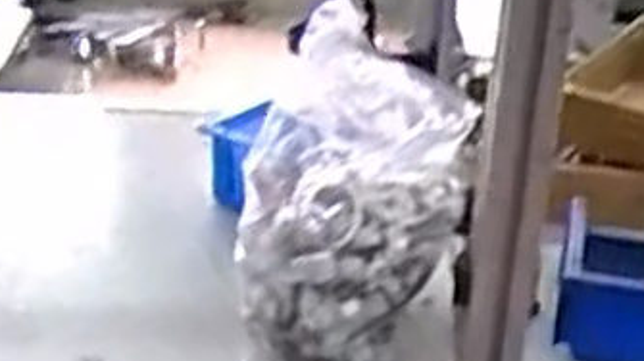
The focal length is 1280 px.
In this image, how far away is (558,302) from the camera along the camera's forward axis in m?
0.896

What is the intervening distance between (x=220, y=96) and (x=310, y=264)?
76.3cm

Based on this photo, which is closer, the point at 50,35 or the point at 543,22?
the point at 543,22

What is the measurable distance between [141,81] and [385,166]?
83.4 centimetres

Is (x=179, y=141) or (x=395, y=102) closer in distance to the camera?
(x=395, y=102)

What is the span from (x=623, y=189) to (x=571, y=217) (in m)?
0.123

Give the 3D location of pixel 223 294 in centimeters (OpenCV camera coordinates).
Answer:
(-7.2, 8.4, 94.2)

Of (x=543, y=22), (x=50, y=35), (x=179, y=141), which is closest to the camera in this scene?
(x=543, y=22)

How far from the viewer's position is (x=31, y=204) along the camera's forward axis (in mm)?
1481

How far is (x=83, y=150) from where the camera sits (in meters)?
1.457

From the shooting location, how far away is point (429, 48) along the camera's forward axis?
1257mm

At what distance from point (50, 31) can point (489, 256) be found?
1.010m

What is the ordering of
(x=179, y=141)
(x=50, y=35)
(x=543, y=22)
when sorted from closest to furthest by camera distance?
1. (x=543, y=22)
2. (x=179, y=141)
3. (x=50, y=35)

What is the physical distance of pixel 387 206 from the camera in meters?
0.867

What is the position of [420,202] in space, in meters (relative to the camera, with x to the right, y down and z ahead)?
(0.068, 0.015, 0.887)

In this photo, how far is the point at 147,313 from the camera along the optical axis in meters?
0.964

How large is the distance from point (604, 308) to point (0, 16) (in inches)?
39.11

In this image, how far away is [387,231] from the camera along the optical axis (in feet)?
2.825

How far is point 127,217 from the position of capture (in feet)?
5.014

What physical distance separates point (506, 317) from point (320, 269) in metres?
0.130

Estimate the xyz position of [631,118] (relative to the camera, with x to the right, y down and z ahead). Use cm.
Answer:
(27.2, -5.5, 111.9)

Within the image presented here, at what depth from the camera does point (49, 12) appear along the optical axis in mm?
1722
